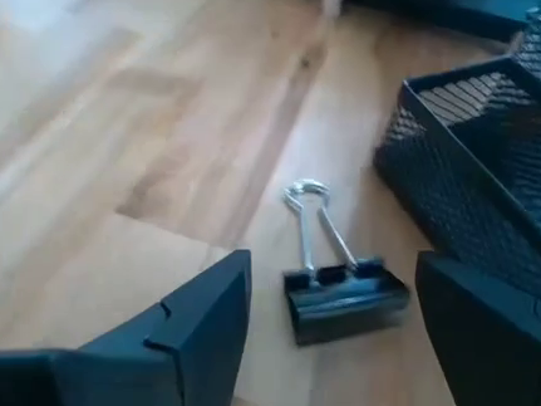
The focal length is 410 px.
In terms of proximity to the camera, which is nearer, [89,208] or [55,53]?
[89,208]

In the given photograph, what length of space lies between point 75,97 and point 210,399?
14.6cm

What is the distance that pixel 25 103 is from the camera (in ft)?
0.560

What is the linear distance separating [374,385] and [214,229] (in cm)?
6.9

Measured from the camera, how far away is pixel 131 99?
175mm

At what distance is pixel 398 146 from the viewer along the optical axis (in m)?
0.139

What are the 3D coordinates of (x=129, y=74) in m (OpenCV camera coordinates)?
(-0.063, -0.057, 0.186)

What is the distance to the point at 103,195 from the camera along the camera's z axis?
0.145 m

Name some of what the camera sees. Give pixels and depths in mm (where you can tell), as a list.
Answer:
- organizer [520,196]
- black binder clip [347,293]: 118 mm

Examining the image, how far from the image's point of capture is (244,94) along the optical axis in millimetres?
182

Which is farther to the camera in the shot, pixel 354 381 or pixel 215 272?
pixel 354 381

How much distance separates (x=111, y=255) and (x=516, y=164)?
0.497ft

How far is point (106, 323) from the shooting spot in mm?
118

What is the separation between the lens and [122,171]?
152 mm

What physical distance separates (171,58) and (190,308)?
0.154m

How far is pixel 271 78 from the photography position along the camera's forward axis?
19.1 cm

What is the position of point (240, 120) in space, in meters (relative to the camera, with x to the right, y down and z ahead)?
(-0.012, -0.035, 0.172)

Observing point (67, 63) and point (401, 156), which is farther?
point (67, 63)
